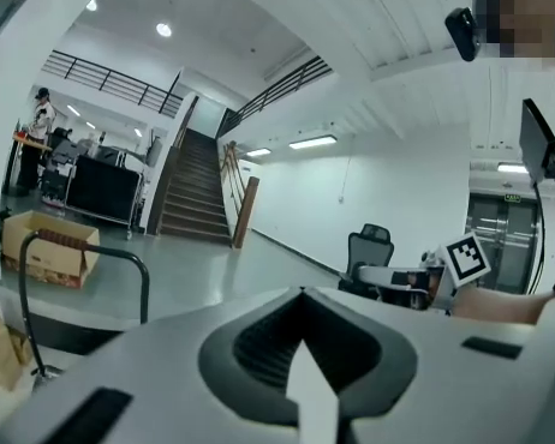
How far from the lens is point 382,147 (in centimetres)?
247.4

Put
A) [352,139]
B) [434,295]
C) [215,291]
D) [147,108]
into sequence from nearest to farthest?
1. [434,295]
2. [215,291]
3. [352,139]
4. [147,108]

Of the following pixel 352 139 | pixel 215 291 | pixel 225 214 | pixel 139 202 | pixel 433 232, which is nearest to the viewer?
pixel 215 291

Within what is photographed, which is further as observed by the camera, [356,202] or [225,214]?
[225,214]

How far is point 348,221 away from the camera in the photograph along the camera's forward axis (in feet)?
9.39

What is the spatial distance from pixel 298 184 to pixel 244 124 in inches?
83.30

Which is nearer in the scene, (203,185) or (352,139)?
(352,139)

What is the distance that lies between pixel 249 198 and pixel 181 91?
21.764 feet

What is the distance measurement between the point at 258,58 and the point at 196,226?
18.361ft

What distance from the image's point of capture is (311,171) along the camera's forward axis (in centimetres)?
376.6

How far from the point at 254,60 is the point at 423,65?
5884mm

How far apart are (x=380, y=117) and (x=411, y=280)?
2.87 metres

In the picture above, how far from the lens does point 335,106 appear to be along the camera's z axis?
2.02 meters

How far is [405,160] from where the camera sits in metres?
2.15

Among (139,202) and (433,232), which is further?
(139,202)

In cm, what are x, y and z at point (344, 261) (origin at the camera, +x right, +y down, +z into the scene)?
(106.9, 65.8, 282.7)

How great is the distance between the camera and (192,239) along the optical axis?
2870mm

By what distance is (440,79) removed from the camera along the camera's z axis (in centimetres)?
107.8

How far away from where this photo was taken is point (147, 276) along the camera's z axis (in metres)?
0.62

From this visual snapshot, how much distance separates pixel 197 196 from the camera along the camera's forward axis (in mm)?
3583

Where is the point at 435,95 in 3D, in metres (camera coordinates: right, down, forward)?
(1.783, -1.432, 1.301)

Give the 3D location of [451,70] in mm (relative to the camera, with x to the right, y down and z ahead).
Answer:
(1466, -1292, 804)

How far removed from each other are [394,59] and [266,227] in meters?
4.31
